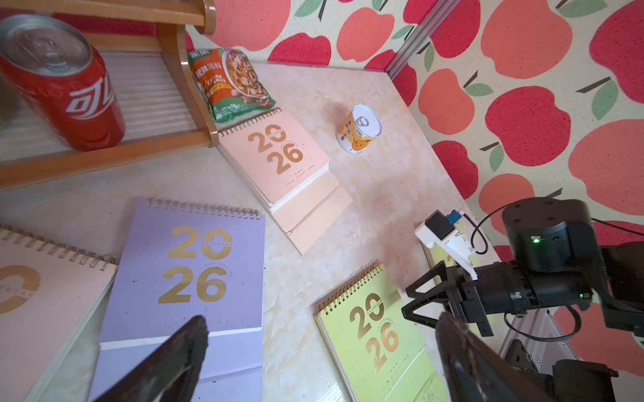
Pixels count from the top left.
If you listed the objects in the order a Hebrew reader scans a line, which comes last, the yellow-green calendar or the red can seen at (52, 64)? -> the red can
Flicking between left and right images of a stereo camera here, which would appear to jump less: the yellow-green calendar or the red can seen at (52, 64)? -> the yellow-green calendar
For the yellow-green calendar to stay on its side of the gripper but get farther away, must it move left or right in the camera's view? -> right
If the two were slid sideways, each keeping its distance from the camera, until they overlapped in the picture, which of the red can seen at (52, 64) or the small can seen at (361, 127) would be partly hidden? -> the small can
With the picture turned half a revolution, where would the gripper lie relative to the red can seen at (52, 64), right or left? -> left
